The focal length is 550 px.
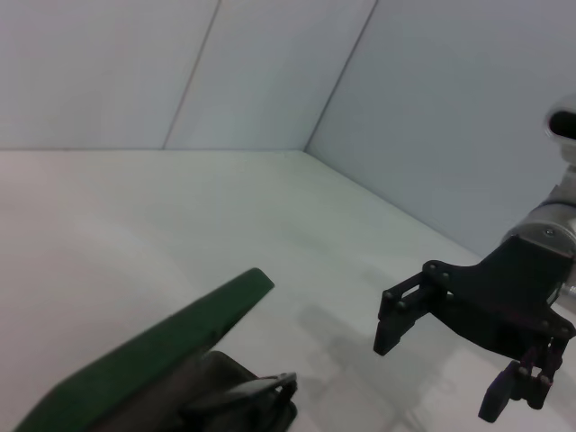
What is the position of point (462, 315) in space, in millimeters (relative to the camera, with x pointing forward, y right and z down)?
(321, 105, 56)

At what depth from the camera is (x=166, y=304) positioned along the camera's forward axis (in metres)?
0.39

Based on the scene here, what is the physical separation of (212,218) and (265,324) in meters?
0.17

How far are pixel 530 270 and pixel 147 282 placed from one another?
0.26 meters

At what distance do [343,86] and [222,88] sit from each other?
0.32m

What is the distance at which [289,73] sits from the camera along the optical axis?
0.80 meters

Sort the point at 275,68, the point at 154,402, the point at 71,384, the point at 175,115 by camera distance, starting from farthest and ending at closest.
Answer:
the point at 275,68 → the point at 175,115 → the point at 154,402 → the point at 71,384

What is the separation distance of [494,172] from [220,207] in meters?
0.47

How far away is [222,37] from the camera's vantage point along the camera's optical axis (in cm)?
63.0

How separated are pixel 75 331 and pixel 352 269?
335 millimetres

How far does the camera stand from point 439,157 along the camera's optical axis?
0.88m

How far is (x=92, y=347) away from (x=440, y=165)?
0.69 meters

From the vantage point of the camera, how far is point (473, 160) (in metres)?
0.86

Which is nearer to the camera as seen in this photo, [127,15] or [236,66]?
[127,15]

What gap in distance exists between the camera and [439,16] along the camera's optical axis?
85.7cm

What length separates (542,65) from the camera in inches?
31.48

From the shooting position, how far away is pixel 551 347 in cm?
29.7

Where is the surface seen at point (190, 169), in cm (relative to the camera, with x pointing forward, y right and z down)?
(64.5, -10.8, -5.8)

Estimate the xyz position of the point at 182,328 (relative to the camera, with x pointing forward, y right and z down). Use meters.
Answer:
(0.234, -0.042, 0.047)

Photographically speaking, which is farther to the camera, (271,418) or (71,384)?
(271,418)

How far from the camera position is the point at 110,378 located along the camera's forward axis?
0.19m

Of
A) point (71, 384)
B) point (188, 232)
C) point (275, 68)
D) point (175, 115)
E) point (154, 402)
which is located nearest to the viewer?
point (71, 384)
